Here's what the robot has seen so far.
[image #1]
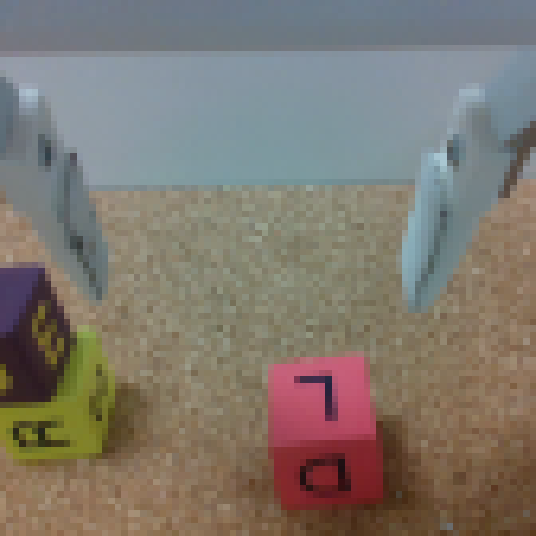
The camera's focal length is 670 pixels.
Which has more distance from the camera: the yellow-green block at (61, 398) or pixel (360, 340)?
Pixel (360, 340)
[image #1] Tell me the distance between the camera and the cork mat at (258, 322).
29.5 cm
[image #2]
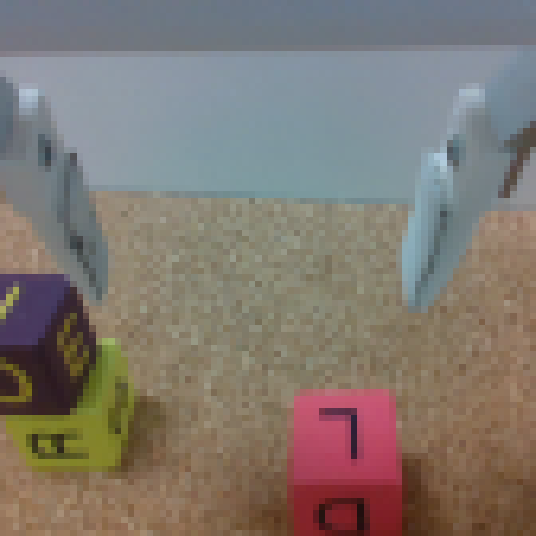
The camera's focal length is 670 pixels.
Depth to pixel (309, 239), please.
34.4 cm
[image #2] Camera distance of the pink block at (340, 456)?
20.5 cm
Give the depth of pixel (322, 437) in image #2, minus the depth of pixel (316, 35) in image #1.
-16.2 cm
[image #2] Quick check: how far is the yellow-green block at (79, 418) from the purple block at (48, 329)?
3.8 cm
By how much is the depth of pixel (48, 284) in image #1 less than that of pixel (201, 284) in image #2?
9.3 cm
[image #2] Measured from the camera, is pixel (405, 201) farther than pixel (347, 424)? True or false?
True
